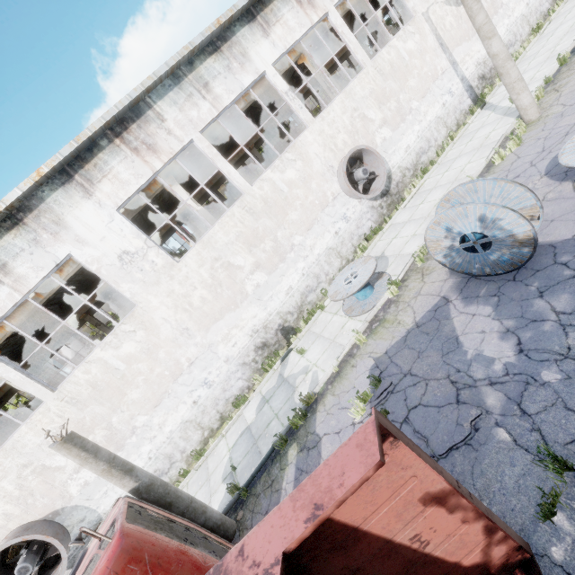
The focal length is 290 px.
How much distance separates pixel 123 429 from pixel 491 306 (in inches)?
464

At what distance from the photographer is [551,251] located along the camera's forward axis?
605 cm

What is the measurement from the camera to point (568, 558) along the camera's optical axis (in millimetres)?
3180

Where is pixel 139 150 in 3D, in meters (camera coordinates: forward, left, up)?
(9.86, 5.07, 4.70)

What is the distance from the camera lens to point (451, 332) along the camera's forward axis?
6.46 m

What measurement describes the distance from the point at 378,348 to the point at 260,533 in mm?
6037

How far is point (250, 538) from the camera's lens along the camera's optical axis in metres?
2.53

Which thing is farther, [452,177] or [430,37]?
[430,37]

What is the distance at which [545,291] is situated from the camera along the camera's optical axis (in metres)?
5.54

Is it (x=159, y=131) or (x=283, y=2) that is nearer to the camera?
(x=159, y=131)

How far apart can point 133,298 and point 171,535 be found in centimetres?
711

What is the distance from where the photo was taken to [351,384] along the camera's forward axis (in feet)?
25.0

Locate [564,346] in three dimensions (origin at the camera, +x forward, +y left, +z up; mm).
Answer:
(4672, -4504, -956)

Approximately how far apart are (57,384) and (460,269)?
102 feet

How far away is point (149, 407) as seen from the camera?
10.4m

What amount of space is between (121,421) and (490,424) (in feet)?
35.6

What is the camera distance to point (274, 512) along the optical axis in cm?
254

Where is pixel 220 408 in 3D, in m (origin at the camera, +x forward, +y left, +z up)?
(11.26, 2.62, -4.73)

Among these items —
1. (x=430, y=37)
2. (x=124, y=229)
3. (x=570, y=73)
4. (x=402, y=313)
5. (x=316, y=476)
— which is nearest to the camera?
(x=316, y=476)

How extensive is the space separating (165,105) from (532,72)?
1605cm

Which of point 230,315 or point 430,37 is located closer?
point 230,315

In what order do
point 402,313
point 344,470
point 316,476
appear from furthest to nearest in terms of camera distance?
1. point 402,313
2. point 316,476
3. point 344,470

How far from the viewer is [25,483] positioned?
9195mm
